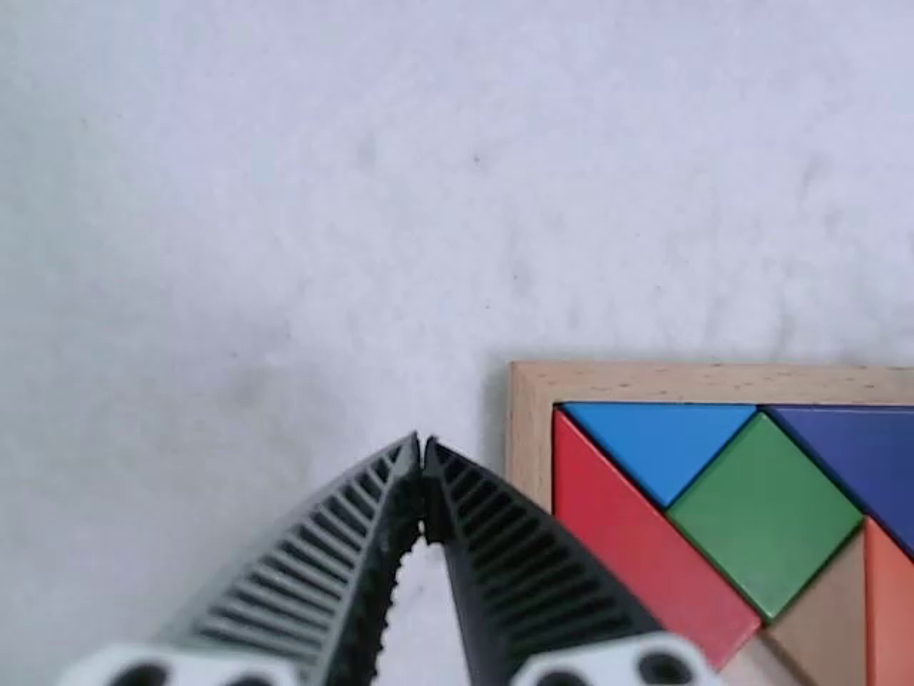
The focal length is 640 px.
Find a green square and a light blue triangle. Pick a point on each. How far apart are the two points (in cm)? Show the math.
Green square: at (763, 513), depth ~ 14.9 cm
Light blue triangle: at (661, 442), depth ~ 15.0 cm
Difference across the image ~ 2.8 cm
Depth difference = 15.0 - 14.9 = 0.1 cm
Distance = sqrt(difference across the image**2 + depth difference**2) = sqrt(2.8**2 + 0.1**2) = 2.8 cm
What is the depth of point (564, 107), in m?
0.17
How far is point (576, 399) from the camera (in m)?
0.15
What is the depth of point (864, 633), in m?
0.15
